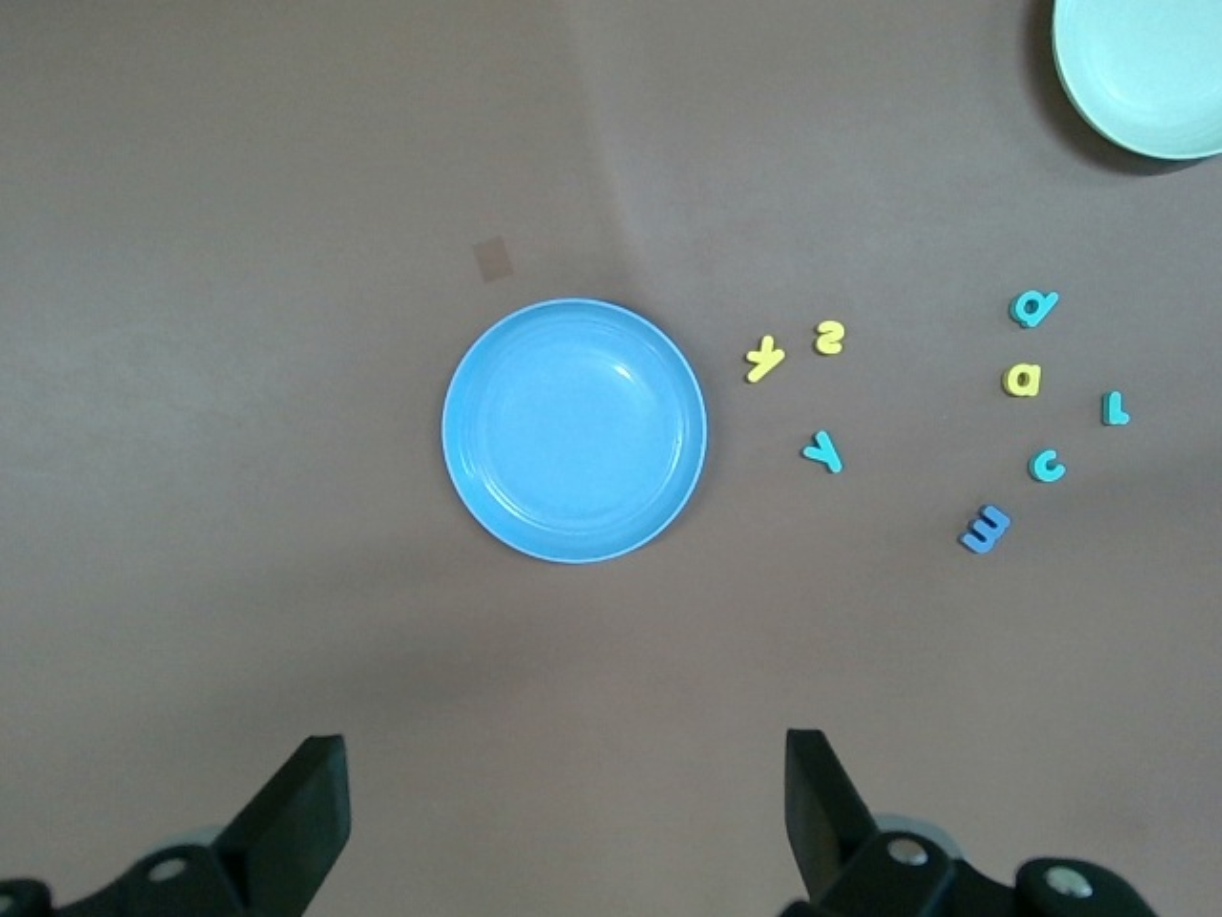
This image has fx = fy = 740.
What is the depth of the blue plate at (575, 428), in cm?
55.6
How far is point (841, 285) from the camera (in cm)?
56.7
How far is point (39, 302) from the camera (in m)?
0.558
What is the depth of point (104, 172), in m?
0.547
